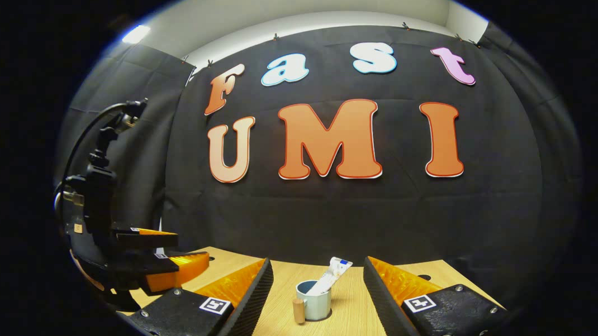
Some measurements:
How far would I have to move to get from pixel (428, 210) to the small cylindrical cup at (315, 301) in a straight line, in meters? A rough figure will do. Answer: 0.45
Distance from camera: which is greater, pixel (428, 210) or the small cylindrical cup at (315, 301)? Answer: pixel (428, 210)
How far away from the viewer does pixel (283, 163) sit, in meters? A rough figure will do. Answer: 0.64
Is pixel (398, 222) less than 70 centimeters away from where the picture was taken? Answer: Yes.
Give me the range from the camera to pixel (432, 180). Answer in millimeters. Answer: 444
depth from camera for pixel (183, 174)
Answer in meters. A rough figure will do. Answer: 0.80
